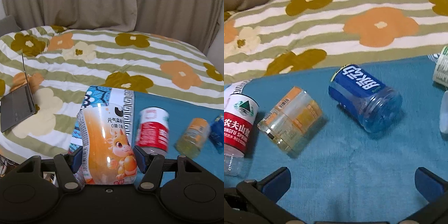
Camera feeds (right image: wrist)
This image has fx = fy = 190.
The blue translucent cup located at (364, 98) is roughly 59 millimeters across.
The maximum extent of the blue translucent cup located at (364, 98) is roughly 106 millimeters.
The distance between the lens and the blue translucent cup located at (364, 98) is 231 millimeters.
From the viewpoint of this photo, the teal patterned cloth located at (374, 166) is 246 millimeters away.
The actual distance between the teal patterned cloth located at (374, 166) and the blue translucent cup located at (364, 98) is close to 88 millimeters.
